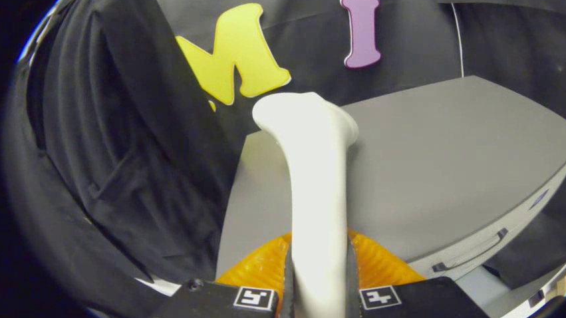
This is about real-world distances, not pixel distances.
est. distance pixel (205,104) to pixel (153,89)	8.1 centimeters
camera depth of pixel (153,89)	17.8 centimeters
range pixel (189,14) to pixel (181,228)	62.8 centimeters
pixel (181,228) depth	21.4 centimeters
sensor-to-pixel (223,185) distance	26.9 centimeters
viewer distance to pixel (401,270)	7.9 centimeters
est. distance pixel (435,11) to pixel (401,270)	83.3 centimeters
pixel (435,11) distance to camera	40.0 centimeters
